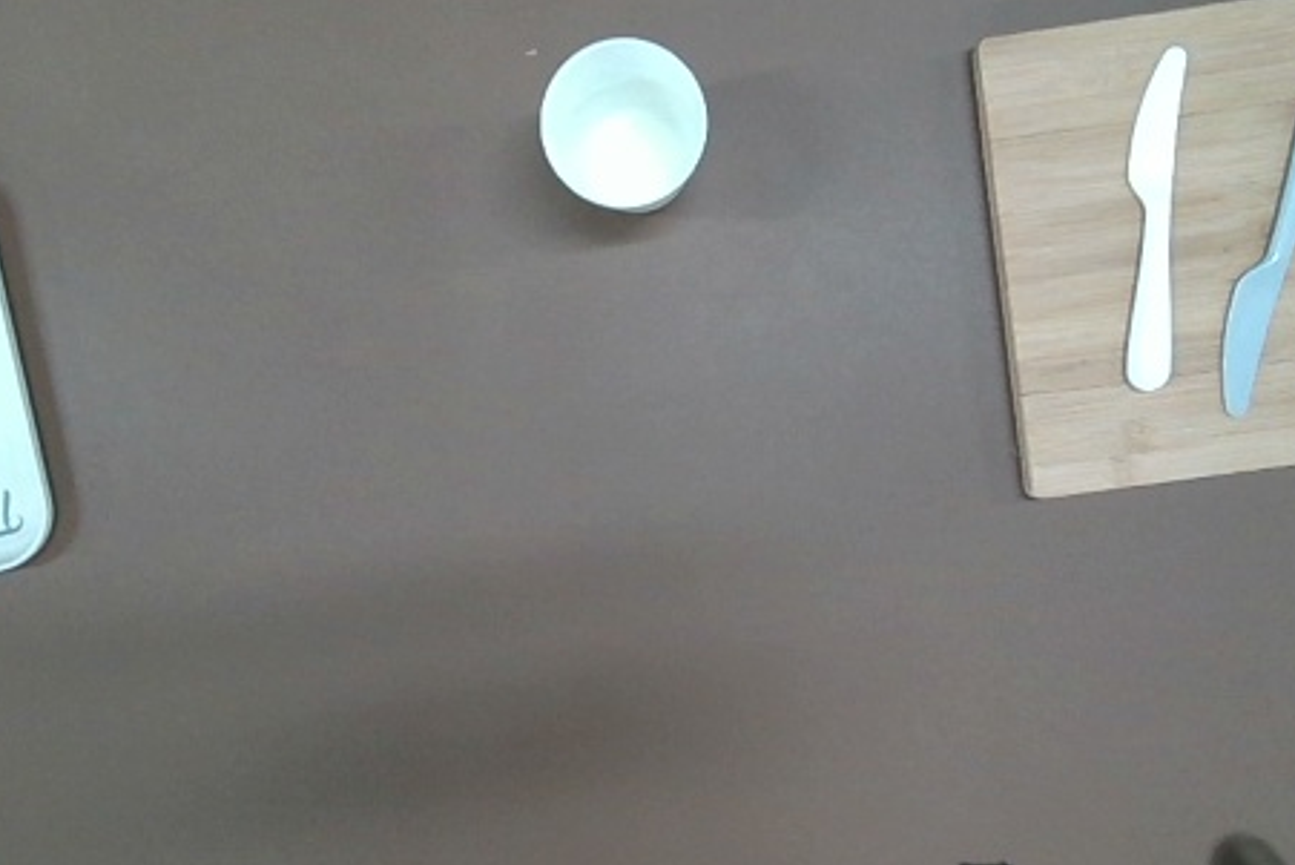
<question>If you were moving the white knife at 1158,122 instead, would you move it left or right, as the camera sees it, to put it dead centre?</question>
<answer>left</answer>
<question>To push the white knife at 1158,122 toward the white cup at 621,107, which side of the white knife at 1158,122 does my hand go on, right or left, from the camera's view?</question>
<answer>right</answer>
